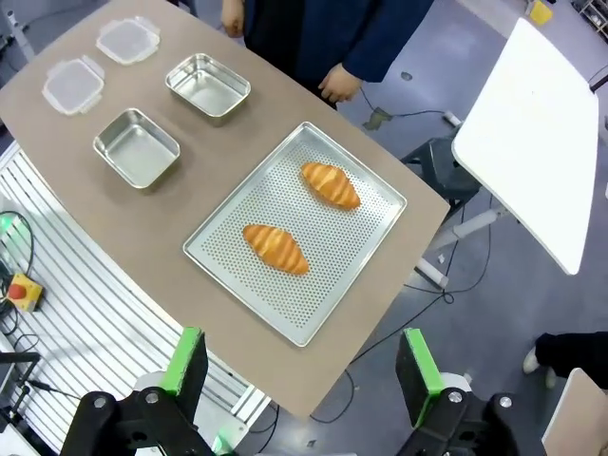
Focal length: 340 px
Prompt: Please tell me how long the bread at column 273, row 244 is.
(a) 610 millimeters (b) 290 millimeters (c) 138 millimeters
Response: c

Prompt: Depth of the container at column 140, row 151 from the viewer?
(a) 1385 millimeters (b) 340 millimeters (c) 686 millimeters (d) 168 millimeters
Response: c

Prompt: Quick check: width of the bread at column 273, row 244?
(a) 126 millimeters (b) 69 millimeters
Response: b

Prompt: Please report the distance between the lens and the tray at column 338, row 239.
(a) 719 millimeters (b) 3711 millimeters (c) 1243 millimeters (d) 2147 millimeters
Response: a

